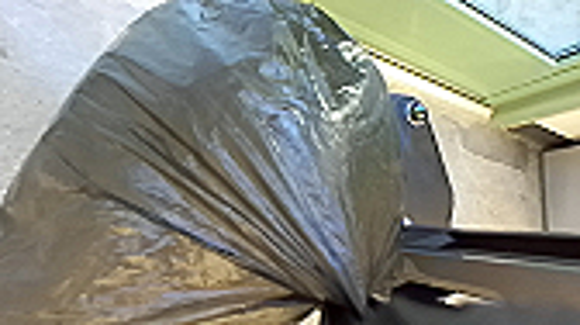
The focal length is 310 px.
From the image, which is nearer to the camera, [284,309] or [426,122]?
[284,309]

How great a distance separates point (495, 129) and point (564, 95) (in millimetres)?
248

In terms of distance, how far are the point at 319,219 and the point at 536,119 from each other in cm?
149.9

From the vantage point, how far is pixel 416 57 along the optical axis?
1110 mm

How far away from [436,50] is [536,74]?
429 millimetres

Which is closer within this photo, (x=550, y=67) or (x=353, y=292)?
(x=353, y=292)

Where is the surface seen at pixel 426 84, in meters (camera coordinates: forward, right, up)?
(1.170, 0.510, 0.291)

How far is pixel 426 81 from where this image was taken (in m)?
1.173

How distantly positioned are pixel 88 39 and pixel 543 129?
1.738m

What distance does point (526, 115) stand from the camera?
1263mm

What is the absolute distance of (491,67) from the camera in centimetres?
115.8

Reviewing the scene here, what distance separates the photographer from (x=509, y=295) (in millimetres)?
166

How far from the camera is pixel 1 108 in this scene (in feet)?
1.987

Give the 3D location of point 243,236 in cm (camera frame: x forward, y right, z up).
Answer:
(12.5, -1.9, -3.0)

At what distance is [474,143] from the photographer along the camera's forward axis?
1249 millimetres

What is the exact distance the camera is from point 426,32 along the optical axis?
101.6cm

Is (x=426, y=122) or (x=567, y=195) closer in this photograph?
(x=426, y=122)
